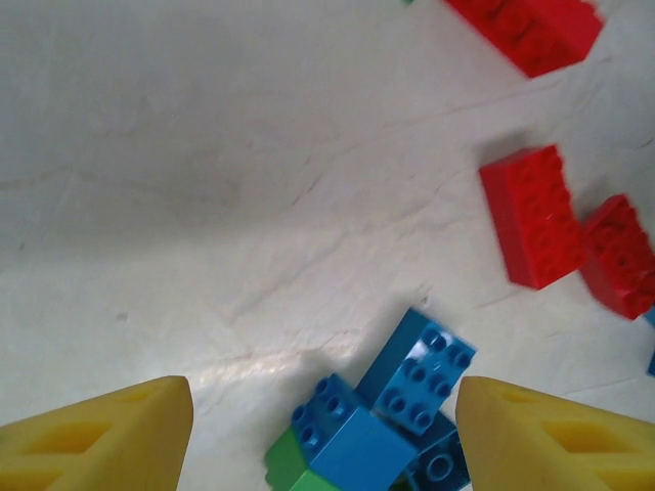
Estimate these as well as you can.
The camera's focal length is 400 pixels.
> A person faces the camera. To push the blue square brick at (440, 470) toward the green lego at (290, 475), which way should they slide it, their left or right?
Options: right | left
right
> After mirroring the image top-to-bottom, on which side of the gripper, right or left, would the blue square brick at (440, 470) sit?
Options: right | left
right
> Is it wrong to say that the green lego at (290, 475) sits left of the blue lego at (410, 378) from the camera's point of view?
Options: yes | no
no
